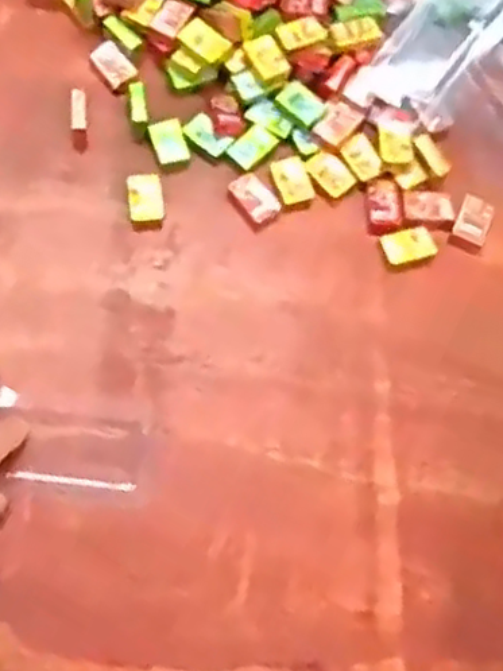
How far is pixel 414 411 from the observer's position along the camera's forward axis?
17.27 inches

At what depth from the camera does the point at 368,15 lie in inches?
19.08

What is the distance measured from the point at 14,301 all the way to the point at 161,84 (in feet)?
0.486

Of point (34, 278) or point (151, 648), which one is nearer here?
point (151, 648)

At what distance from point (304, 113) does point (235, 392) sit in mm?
155

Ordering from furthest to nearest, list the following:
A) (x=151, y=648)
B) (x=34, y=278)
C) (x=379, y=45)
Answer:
(x=379, y=45), (x=34, y=278), (x=151, y=648)

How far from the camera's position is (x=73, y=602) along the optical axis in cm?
39.6

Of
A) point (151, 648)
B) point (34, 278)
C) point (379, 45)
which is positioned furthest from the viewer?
point (379, 45)

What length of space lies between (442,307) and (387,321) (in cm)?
2.9

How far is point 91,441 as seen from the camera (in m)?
0.416

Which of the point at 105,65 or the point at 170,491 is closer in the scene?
the point at 170,491

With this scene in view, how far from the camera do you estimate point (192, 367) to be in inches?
17.10

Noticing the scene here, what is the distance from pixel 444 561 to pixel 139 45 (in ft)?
0.989

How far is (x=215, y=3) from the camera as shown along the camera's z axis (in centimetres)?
47.4

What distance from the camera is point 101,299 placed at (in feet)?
1.439

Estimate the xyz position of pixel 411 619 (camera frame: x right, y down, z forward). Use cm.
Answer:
(6.9, 12.2, 41.3)

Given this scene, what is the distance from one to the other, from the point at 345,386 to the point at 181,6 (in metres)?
0.221

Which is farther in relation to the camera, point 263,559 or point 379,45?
point 379,45

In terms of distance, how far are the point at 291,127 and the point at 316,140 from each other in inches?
0.60

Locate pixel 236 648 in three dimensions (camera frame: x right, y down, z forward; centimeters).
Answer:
(-0.7, 13.3, 39.8)

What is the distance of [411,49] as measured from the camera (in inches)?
18.92

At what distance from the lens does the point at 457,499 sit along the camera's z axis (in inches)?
16.77

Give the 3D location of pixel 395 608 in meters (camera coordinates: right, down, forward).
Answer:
(0.062, 0.118, 0.413)
